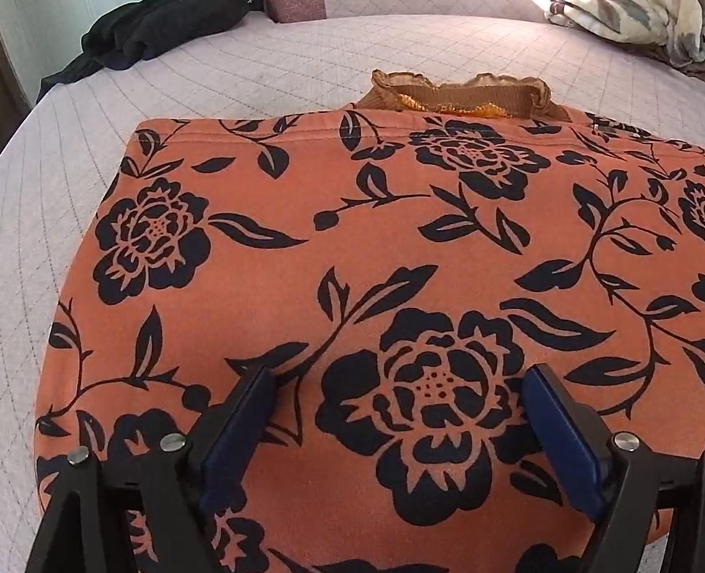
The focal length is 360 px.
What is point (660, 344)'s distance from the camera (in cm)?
10.2

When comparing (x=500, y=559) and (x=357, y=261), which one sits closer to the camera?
(x=500, y=559)

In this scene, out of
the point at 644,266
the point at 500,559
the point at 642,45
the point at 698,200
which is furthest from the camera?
the point at 642,45

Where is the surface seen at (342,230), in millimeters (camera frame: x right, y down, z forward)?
(-4, -24, 152)

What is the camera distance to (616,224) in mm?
142

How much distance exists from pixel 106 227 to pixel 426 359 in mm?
176

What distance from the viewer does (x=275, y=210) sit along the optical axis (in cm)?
16.5

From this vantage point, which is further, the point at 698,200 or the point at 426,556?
the point at 698,200

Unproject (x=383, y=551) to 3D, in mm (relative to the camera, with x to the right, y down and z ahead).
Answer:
(6, 77, 84)

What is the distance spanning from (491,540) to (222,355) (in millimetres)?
109

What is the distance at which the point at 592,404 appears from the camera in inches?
3.71

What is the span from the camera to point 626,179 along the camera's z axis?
16.0cm

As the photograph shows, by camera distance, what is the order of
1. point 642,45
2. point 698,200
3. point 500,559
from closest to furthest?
point 500,559 < point 698,200 < point 642,45

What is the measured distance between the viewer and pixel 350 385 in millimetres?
114

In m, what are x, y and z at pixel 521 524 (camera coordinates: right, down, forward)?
(0.047, 0.072, 0.081)

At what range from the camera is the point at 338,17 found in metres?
0.440

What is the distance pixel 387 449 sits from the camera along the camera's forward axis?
0.100m

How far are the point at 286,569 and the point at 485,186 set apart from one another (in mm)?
176

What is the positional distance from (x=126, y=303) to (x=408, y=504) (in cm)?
13.9

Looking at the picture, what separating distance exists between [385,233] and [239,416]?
0.306 feet

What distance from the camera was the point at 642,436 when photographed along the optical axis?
0.083 meters
